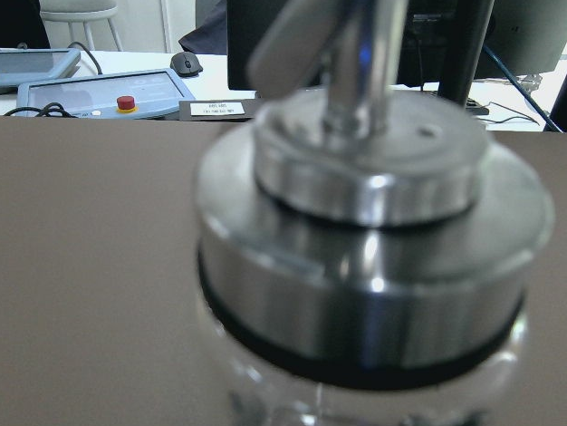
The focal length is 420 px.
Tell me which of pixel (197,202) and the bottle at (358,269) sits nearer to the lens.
The bottle at (358,269)

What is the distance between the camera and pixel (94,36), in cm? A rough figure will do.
203 centimeters

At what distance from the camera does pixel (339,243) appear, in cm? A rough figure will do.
26 centimeters

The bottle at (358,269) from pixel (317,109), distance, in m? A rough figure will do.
0.15 meters

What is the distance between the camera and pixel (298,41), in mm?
234 millimeters

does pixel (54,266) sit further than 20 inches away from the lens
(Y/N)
N

